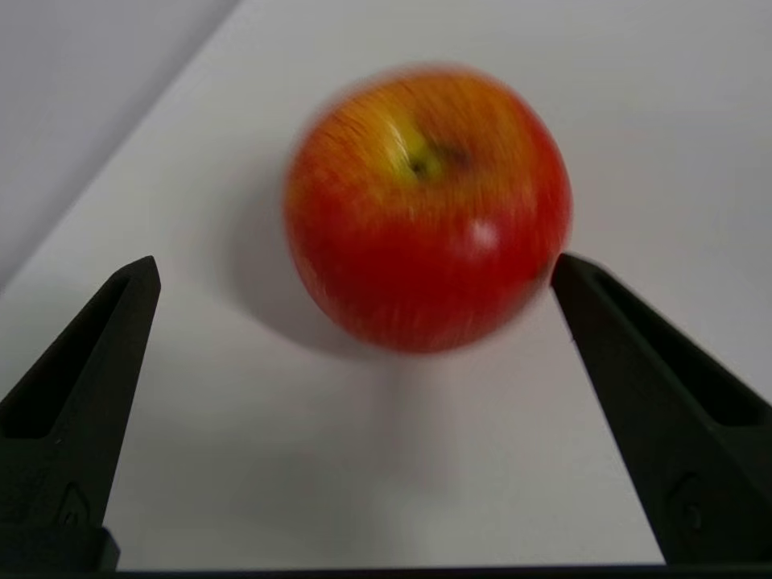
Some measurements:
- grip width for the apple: 8.1 centimeters
